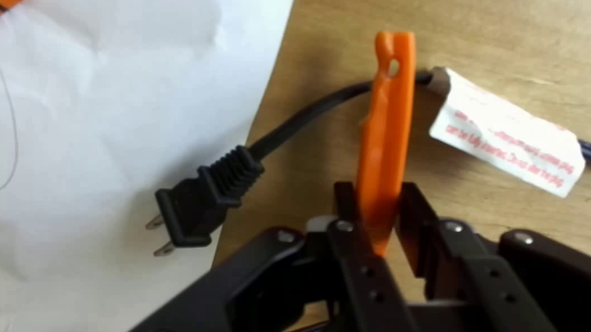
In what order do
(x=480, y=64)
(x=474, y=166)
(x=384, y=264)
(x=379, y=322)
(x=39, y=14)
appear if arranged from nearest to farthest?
(x=379, y=322) < (x=384, y=264) < (x=39, y=14) < (x=480, y=64) < (x=474, y=166)

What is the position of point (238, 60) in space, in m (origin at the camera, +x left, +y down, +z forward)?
(0.020, -0.037, 0.146)

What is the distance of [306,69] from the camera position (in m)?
0.159

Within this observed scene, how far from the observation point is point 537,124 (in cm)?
15.6

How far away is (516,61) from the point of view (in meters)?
0.167

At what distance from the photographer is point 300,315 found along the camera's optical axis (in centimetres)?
12.4

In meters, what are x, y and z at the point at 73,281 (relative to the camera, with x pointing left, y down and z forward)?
(0.098, 0.051, 0.183)

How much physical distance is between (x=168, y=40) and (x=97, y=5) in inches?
0.97

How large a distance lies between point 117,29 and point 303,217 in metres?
0.106

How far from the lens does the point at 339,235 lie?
0.402 feet

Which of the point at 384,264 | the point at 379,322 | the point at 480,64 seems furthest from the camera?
the point at 480,64

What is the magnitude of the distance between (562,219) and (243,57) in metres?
0.174

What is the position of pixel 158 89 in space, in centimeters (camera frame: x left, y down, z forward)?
(4.9, -2.8, 14.8)

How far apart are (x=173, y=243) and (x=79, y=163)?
0.048m

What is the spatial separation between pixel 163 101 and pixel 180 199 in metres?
0.037

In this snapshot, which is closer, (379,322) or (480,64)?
(379,322)

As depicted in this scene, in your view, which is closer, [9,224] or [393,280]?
[393,280]

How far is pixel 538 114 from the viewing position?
0.178 meters

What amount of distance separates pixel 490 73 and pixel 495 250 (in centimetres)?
8.1

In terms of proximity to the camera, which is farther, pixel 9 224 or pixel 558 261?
pixel 9 224

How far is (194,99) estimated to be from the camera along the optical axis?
0.496 feet

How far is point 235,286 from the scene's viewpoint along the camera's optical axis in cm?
9.8

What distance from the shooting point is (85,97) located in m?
0.148
